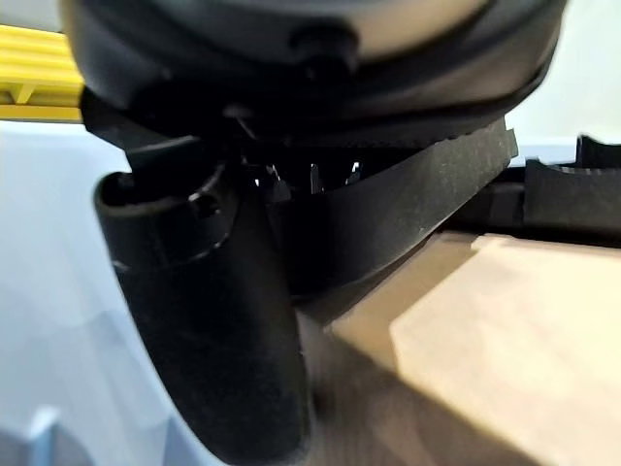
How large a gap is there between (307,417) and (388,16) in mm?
93

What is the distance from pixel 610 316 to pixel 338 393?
0.076 meters

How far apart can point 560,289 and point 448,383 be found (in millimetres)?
48

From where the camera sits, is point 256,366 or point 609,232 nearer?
point 256,366

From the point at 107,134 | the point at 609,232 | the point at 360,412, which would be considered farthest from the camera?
the point at 609,232

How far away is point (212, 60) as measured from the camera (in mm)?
45

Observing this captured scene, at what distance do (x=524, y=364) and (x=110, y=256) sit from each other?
3.77 inches

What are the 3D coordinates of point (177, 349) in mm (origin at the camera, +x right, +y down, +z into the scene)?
(-29, 23, 63)

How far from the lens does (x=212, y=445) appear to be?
0.246 ft

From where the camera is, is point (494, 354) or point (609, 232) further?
point (609, 232)

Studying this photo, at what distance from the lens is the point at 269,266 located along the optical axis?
6.6cm

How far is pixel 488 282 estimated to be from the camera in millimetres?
90

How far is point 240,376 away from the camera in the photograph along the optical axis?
0.067 metres

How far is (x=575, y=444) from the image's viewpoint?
0.055 metres

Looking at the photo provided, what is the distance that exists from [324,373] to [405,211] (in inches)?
2.08

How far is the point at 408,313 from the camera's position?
0.269 feet

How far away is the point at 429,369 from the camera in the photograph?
0.236 feet

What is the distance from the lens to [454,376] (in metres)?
0.070

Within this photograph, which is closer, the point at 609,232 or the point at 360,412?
the point at 360,412

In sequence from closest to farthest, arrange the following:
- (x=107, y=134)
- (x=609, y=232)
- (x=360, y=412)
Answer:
(x=107, y=134)
(x=360, y=412)
(x=609, y=232)

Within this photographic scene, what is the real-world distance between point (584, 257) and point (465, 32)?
0.089 m

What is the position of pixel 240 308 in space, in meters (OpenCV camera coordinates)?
(-0.015, 0.014, 0.062)

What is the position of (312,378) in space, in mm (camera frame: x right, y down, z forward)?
(1, 40, 86)
